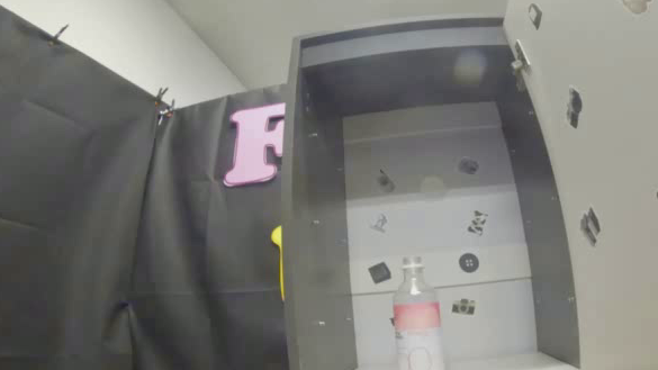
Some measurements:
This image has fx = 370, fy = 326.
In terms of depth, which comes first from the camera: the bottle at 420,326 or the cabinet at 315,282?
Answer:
the bottle
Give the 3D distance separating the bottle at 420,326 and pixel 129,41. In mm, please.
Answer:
2136mm
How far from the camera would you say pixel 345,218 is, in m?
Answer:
0.775m
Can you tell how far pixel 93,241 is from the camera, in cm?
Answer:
97.9cm
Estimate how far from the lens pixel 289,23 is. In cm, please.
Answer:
235.2cm
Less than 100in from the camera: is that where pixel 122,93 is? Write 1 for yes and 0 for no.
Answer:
1
